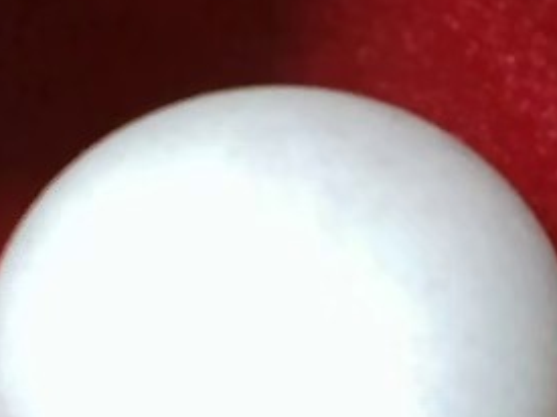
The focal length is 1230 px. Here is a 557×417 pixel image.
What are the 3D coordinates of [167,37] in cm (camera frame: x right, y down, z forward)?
(-1.1, -1.7, 12.9)

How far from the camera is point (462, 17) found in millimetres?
131

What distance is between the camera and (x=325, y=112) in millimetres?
123

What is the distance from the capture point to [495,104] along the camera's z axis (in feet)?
0.432

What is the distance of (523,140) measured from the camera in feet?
0.434

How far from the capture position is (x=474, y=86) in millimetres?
131

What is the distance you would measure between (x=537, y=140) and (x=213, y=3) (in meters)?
0.037

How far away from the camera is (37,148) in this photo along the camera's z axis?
0.422ft

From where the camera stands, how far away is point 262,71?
0.426ft

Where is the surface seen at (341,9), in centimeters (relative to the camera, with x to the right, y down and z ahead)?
(0.7, -2.1, 13.0)

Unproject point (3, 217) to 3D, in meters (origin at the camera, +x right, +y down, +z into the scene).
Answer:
(-0.028, 0.001, 0.129)

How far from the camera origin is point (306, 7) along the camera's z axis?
0.425ft

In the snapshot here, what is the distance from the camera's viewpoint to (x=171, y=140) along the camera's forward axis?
0.395ft
